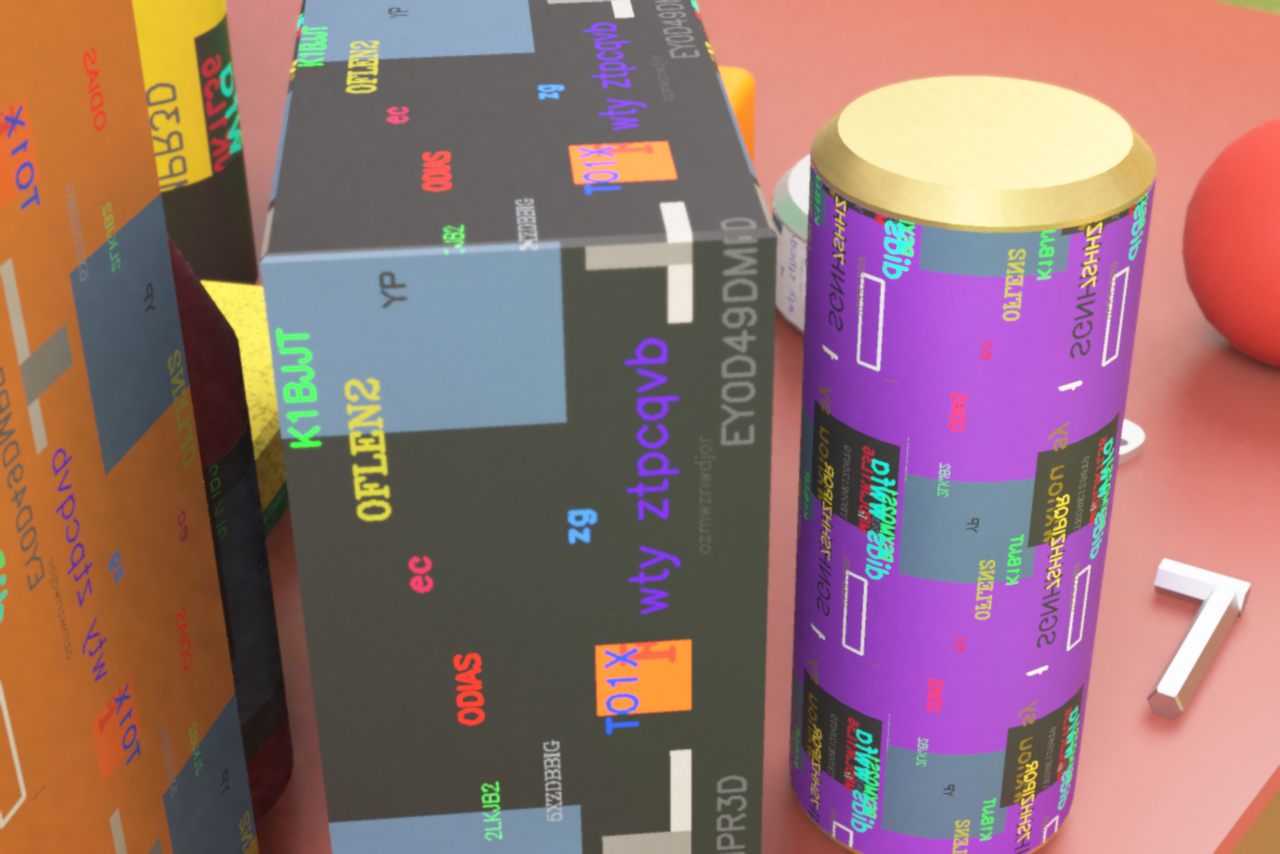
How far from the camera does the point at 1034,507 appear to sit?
0.313m

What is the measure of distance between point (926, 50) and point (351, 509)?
51.4 cm

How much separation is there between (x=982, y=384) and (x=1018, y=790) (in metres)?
0.084

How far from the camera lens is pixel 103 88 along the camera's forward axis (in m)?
0.246

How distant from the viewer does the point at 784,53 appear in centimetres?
71.2

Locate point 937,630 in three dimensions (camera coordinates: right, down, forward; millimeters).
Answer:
(49, 33, 324)

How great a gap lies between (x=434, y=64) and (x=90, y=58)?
0.162 feet

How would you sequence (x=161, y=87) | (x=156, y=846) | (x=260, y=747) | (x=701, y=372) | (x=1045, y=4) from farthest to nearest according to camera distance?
(x=1045, y=4)
(x=161, y=87)
(x=260, y=747)
(x=156, y=846)
(x=701, y=372)

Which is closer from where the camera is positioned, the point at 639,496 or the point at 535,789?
the point at 639,496

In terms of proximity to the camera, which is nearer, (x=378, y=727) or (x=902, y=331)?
(x=378, y=727)

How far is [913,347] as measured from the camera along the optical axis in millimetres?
300

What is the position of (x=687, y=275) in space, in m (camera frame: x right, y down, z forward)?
(0.005, -0.017, 0.228)

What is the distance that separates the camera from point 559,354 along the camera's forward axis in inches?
9.11

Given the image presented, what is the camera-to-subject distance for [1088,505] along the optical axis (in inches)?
12.59

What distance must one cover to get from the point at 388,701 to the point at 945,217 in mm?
106

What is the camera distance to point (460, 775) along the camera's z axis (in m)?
0.263

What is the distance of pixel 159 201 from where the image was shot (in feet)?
0.865
